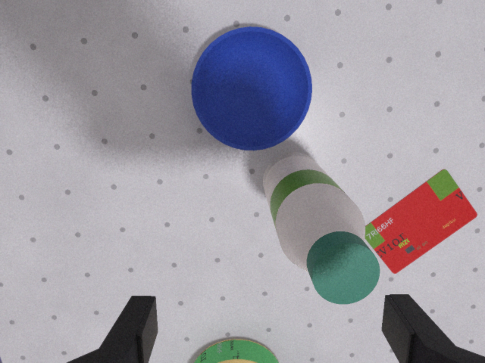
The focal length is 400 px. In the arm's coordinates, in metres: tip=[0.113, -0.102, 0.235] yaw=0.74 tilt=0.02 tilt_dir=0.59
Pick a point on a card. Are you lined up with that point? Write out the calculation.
Card: at (419, 221)
Spot straight below the gripper: (245, 167)
Gap right in the image: about 0.146 m
Gap up in the image: about -0.046 m
Image right, in the arm's axes = (cos(yaw), sin(yaw)) = (cos(0.74), sin(0.74)) = (0.738, 0.674)
Image up, in the arm's axes = (-sin(yaw), cos(yaw)) = (-0.674, 0.738)
Move = gap right * image right + gap up * image up = 0.146 * (0.738, 0.674) + (-0.046) * (-0.674, 0.738) = (0.139, 0.064) m
New position = tip + move = (0.113, -0.102) + (0.139, 0.064) = (0.252, -0.038) m
Distance to move = sqrt(0.139^2 + 0.064^2) = 0.153 m
Lined up (within 0.02 m)? 0.153 >= 0.02, so no
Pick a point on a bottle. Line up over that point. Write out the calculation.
Bottle: at (320, 228)
Spot straight below the gripper: (245, 167)
Gap right in the image: about 0.030 m
Gap up in the image: about 0.002 m
Image right, in the arm's axes = (cos(yaw), sin(yaw)) = (cos(0.74), sin(0.74)) = (0.738, 0.674)
Image up, in the arm's axes = (-sin(yaw), cos(yaw)) = (-0.674, 0.738)
Move = gap right * image right + gap up * image up = 0.030 * (0.738, 0.674) + 0.002 * (-0.674, 0.738) = (0.021, 0.022) m
New position = tip + move = (0.113, -0.102) + (0.021, 0.022) = (0.134, -0.080) m
Distance to move = sqrt(0.021^2 + 0.022^2) = 0.030 m
Lined up to begin with (within 0.02 m)? 0.030 >= 0.02, so no
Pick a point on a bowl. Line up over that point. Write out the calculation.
Bowl: at (251, 88)
Spot straight below the gripper: (245, 167)
Gap right in the image: about 0.004 m
Gap up in the image: about 0.062 m
Image right, in the arm's axes = (cos(yaw), sin(yaw)) = (cos(0.74), sin(0.74)) = (0.738, 0.674)
Image up, in the arm's axes = (-sin(yaw), cos(yaw)) = (-0.674, 0.738)
Move = gap right * image right + gap up * image up = 0.004 * (0.738, 0.674) + 0.062 * (-0.674, 0.738) = (-0.039, 0.048) m
New position = tip + move = (0.113, -0.102) + (-0.039, 0.048) = (0.074, -0.054) m
Distance to move = sqrt((-0.039)^2 + 0.048^2) = 0.062 m
Lined up to begin with (within 0.02 m)? 0.062 >= 0.02, so no
